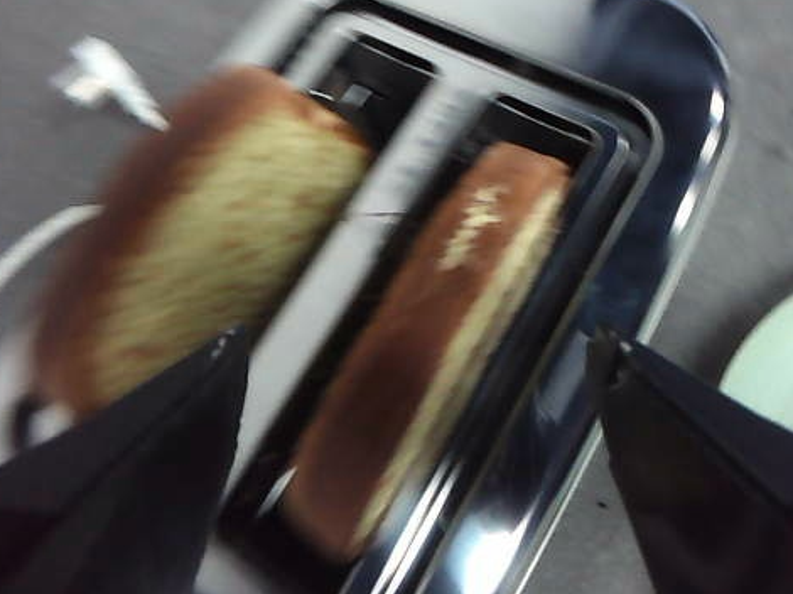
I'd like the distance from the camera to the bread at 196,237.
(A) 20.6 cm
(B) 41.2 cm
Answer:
A
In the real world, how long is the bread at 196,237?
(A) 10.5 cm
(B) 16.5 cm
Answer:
A
